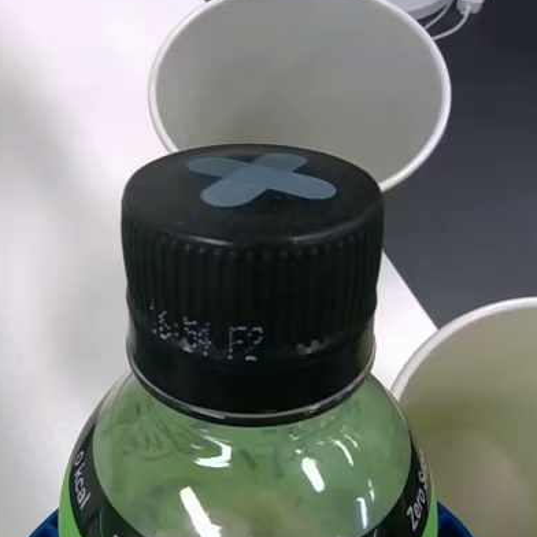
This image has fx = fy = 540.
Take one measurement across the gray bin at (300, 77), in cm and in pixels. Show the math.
Real span: about 20.8 cm
Edge pixels: (159, 49), (450, 103)
Apparent span = sqrt((450 - 159)^2 + (103 - 49)^2) = 296 px
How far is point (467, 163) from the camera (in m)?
1.485
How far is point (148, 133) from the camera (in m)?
0.656
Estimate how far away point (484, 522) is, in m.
0.460
